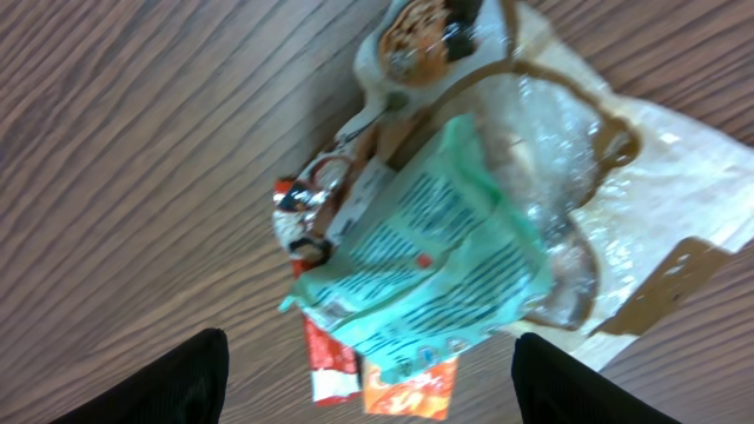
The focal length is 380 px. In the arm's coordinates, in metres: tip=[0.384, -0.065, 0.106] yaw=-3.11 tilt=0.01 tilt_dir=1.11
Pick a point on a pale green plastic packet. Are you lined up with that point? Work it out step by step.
Pale green plastic packet: pixel (436, 275)
Spot straight below the gripper: (375, 224)
Offset right in the picture ≈ 0.024 m
Offset up in the picture ≈ -0.014 m
Picture right, in the arm's axes = (cos(yaw), sin(yaw)) = (cos(-3.11), sin(-3.11)) = (-1.000, -0.032)
Picture up, in the arm's axes = (-sin(yaw), cos(yaw)) = (0.032, -1.000)
Move = offset right × picture right + offset up × picture up = 0.024 × (-1.000, -0.032) + (-0.014) × (0.032, -1.000) = (-0.024, 0.013) m
Goal = tip + move = (0.384, -0.065) + (-0.024, 0.013) = (0.360, -0.052) m
Length of the move = √((-0.024)² + 0.013²) = 0.027 m
Lined up (within 0.02 m)? 0.027 ≥ 0.02, so no
